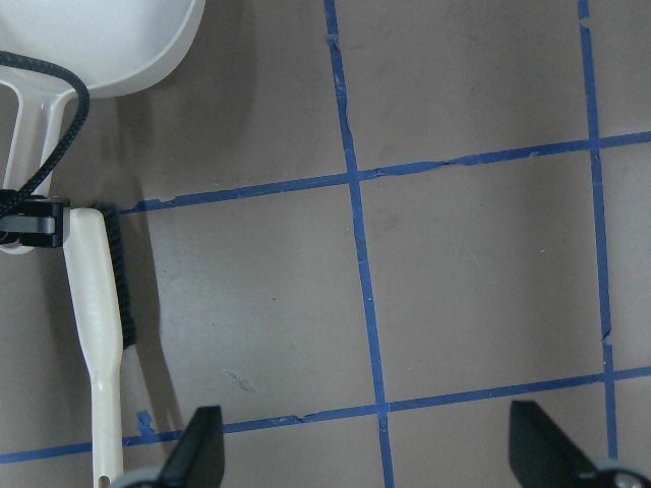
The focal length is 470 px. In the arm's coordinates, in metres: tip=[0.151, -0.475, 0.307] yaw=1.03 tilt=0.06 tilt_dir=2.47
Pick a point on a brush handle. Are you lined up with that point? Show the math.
Brush handle: pixel (86, 251)
Where the gripper would land: (338, 285)
Offset right in the picture: about -0.221 m
Offset up in the picture: about 0.042 m
Picture right, in the arm's axes = (cos(yaw), sin(yaw)) = (cos(1.03), sin(1.03)) = (0.515, 0.857)
Picture up, in the arm's axes = (-sin(yaw), cos(yaw)) = (-0.857, 0.515)
Move = offset right * picture right + offset up * picture up = -0.221 * (0.515, 0.857) + 0.042 * (-0.857, 0.515) = (-0.150, -0.168) m
Target = tip + move = (0.151, -0.475) + (-0.150, -0.168) = (0.001, -0.643) m
Distance to move = sqrt((-0.150)^2 + (-0.168)^2) = 0.225 m
Lined up (within 0.02 m)? 0.225 >= 0.02, so no
